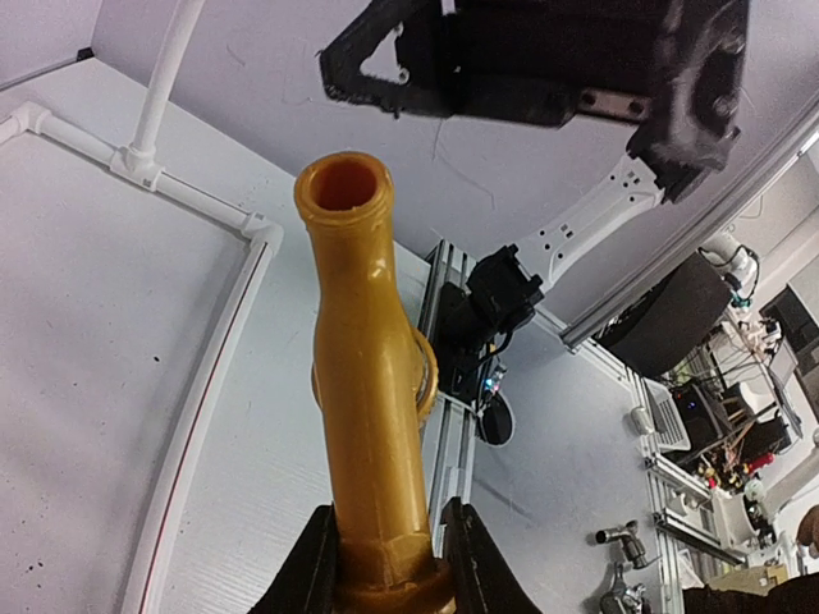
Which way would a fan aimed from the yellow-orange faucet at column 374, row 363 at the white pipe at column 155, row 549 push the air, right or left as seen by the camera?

Left.

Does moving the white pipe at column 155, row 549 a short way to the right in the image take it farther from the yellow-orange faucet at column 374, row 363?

No.

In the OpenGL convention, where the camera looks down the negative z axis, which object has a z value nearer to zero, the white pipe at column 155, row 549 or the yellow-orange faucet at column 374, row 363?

The yellow-orange faucet.

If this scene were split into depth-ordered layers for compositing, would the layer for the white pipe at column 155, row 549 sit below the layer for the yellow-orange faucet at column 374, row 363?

Yes.

